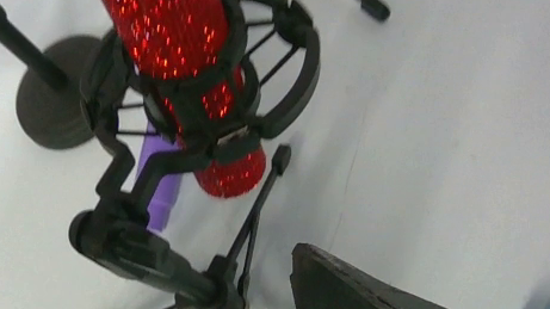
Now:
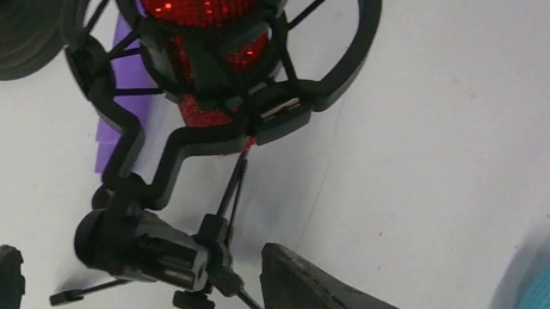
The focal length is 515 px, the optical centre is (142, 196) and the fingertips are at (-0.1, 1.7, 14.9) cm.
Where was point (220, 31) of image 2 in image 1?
[187, 79]
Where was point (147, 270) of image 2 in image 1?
[123, 253]
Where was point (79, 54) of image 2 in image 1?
[91, 103]
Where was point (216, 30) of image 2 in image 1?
[185, 78]
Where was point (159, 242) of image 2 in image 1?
[137, 237]
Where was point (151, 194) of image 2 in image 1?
[131, 200]
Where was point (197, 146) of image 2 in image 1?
[170, 164]
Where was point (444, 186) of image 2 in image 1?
[450, 239]
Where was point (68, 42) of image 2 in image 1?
[85, 96]
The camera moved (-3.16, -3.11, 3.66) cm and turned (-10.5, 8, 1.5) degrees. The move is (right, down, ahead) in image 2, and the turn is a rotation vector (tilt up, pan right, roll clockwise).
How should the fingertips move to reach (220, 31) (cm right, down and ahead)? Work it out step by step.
Match in image 1: (187, 79)
Lens distortion: small
Without the rotation = (187, 79) rotated by (10.5, -8, -1.5) degrees = (111, -26)
Shift in x = 111 - 220 = -109 px
Pixels from centre = 111 - 142 = -31 px
Depth = (focal length × move right - pixels from centre × move ahead) / shift = (515 × (-3.16) - (-31) × 3.66) / (-109) = (-1627.4 - (-113.46)) / (-109) = -1513.94 / (-109) = 13.9 cm
Right of the camera = (x - centre x) × depth / focal length = (220 - 142) × 13.9 / 515 = 2.1 cm
Down from the camera = (y - centre y) × depth / focal length = (31 - 196) × 13.9 / 515 = -4.5 cm
Offset = (right, down, depth) - fingertips = (2.1, -4.5, 13.9) - (-0.1, 1.7, 14.9) = (2.2, -6.2, -1.0) cm
If I closed now, would that point be between the fingertips? no
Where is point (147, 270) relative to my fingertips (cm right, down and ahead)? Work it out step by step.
Match in image 1: (123, 253)
Lens distortion: small
Without the rotation = (123, 253) rotated by (10.5, -8, -1.5) degrees = (50, 160)
Shift in y = 160 - 270 = -110 px
Pixels from centre = 160 - 196 = -36 px
Depth = (focal length × move down - pixels from centre × move ahead) / shift = (515 × (-3.11) - (-36) × 3.66) / (-110) = (-1601.65 - (-131.76)) / (-110) = -1469.89 / (-110) = 13.4 cm
Right of the camera = (x - centre x) × depth / focal length = (147 - 142) × 13.4 / 515 = 0.1 cm
Down from the camera = (y - centre y) × depth / focal length = (270 - 196) × 13.4 / 515 = 1.9 cm
Offset = (right, down, depth) - fingertips = (0.1, 1.9, 13.4) - (-0.1, 1.7, 14.9) = (0.2, 0.2, -1.5) cm
If I closed now, would that point be between the fingertips? maybe
